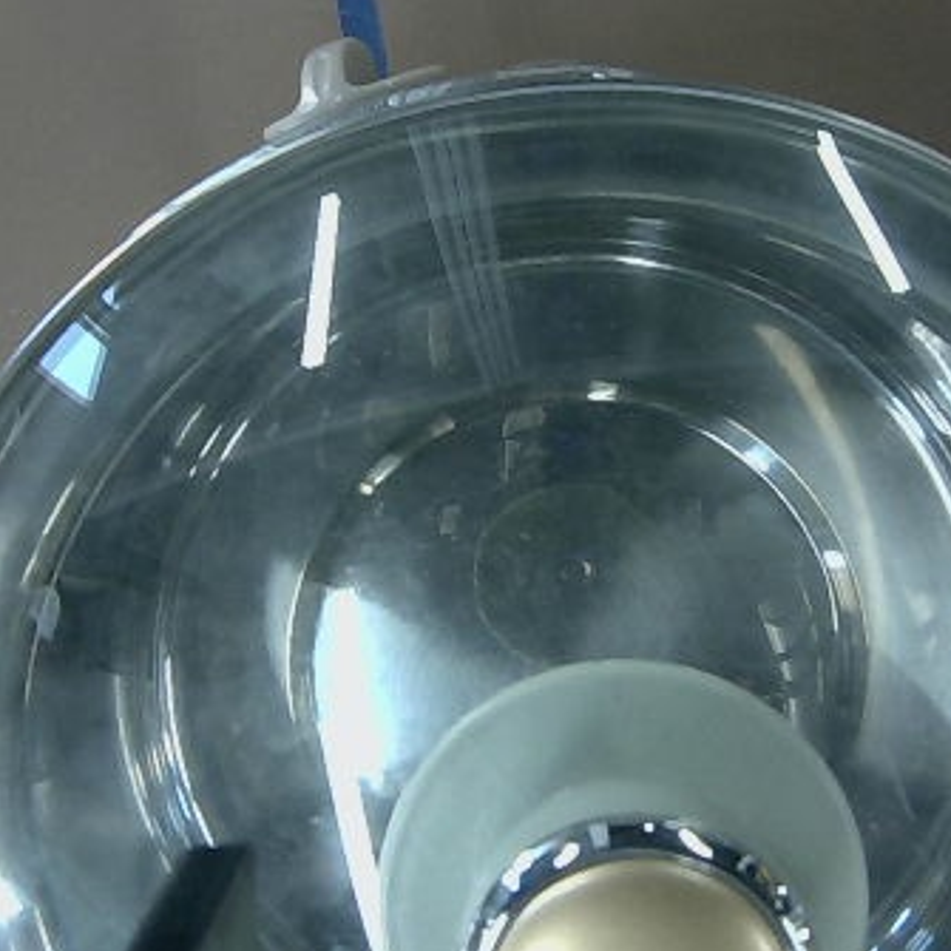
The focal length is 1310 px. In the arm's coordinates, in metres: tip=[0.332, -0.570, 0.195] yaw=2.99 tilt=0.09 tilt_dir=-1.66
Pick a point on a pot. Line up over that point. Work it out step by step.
Pot: pixel (603, 518)
Going straight down, the gripper lands at: (648, 861)
Error right in the picture: about -0.001 m
Error up in the picture: about 0.028 m
Picture right, in the arm's axes = (cos(yaw), sin(yaw)) = (cos(2.99), sin(2.99)) = (-0.989, 0.151)
Picture up, in the arm's axes = (-sin(yaw), cos(yaw)) = (-0.151, -0.989)
Move = error right * picture right + error up * picture up = -0.001 * (-0.989, 0.151) + 0.028 * (-0.151, -0.989) = (-0.003, -0.028) m
Target = tip + move = (0.332, -0.570) + (-0.003, -0.028) = (0.329, -0.598) m
Distance to move = sqrt((-0.003)^2 + (-0.028)^2) = 0.028 m
Already lined up (within 0.02 m)? 0.028 >= 0.02, so no
